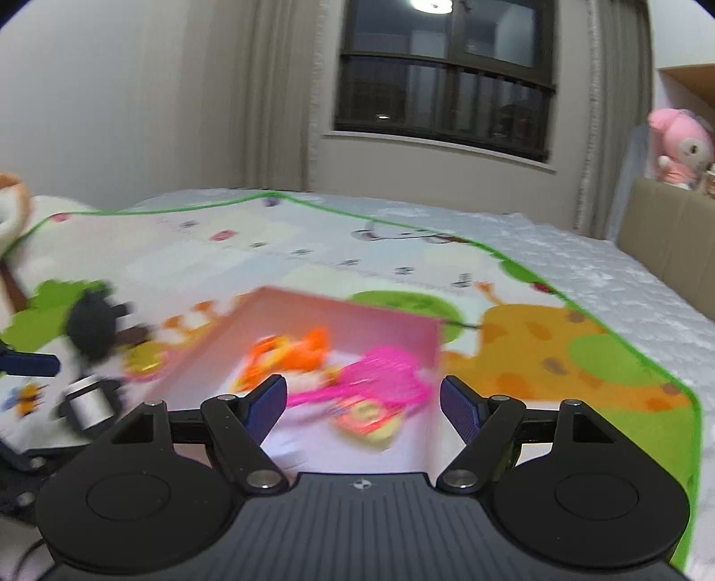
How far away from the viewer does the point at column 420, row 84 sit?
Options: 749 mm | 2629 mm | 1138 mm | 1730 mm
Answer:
1730 mm
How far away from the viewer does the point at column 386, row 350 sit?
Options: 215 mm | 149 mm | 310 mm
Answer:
310 mm
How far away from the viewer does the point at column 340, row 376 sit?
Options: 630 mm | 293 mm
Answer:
293 mm
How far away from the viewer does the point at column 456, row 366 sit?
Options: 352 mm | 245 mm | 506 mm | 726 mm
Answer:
352 mm
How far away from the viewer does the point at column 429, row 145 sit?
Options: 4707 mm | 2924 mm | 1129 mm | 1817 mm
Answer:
1817 mm
